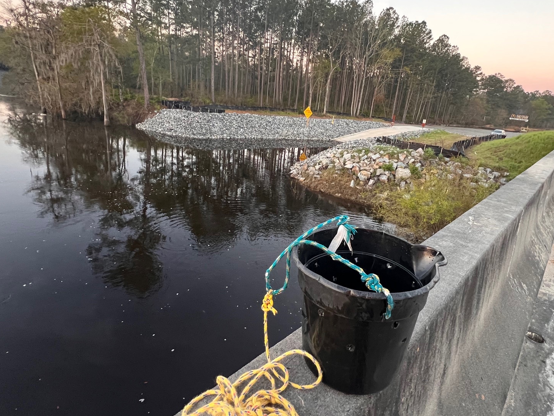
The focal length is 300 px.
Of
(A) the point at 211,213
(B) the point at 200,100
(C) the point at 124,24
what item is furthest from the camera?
(B) the point at 200,100

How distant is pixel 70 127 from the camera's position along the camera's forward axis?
20931 mm

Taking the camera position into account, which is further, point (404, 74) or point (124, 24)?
point (404, 74)

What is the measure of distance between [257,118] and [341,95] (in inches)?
720

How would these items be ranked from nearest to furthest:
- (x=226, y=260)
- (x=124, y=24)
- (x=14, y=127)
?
(x=226, y=260) < (x=14, y=127) < (x=124, y=24)

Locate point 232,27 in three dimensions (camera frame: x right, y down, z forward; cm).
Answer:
(-439, -1841, 2970)

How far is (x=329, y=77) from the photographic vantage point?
91.7ft

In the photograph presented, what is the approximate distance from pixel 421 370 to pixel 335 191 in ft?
30.2

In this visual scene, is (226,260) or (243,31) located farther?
(243,31)

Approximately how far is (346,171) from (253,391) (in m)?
10.4

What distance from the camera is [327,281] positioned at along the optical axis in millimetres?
904

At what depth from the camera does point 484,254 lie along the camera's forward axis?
194 cm

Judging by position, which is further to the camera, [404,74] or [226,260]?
[404,74]

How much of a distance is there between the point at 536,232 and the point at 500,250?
1747 millimetres

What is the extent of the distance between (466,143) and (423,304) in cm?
1725

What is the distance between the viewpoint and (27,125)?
19733 mm

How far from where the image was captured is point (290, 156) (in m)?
15.8

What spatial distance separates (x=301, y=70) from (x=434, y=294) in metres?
36.7

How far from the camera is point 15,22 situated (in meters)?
20.1

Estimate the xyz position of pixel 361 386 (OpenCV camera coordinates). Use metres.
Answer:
(0.29, 0.60, 1.03)

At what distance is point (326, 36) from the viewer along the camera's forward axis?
28785 millimetres

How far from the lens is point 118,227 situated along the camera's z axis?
7049 millimetres

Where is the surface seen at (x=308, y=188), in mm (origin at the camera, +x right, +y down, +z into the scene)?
(1241, -745, 10827)
